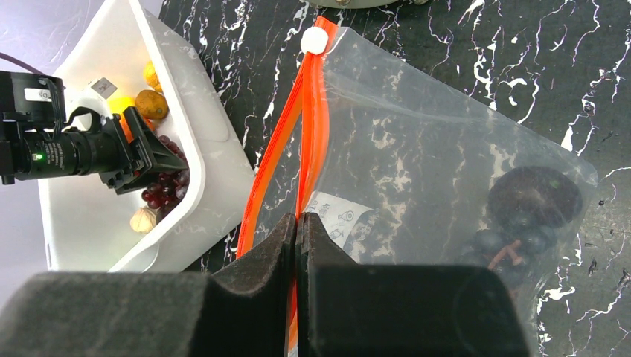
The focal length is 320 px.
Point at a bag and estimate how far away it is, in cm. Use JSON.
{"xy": [432, 182], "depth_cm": 35.6}
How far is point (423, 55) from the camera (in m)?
0.383
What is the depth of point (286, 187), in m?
0.449
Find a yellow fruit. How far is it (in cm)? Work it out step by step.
Pixel: (152, 105)
Opposite edges: (139, 93), (164, 117)
Size in the image = sqrt((164 - 139)^2 + (117 - 93)^2) = 35 px
Actual size: about 6.2 cm
Depth = focal length * actual size / size in the image = 320 * 6.2 / 35 = 56.7 cm
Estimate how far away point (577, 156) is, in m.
0.293
